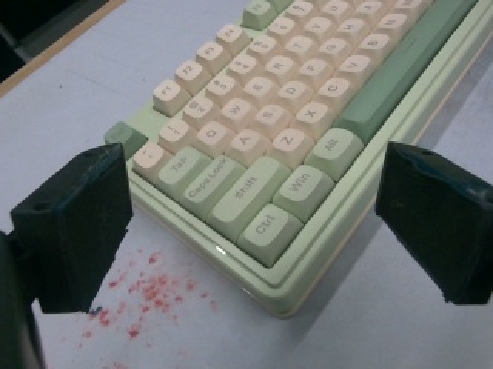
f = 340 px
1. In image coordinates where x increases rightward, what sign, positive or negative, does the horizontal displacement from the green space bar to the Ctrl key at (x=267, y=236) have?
negative
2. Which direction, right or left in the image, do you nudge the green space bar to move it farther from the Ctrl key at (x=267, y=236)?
right
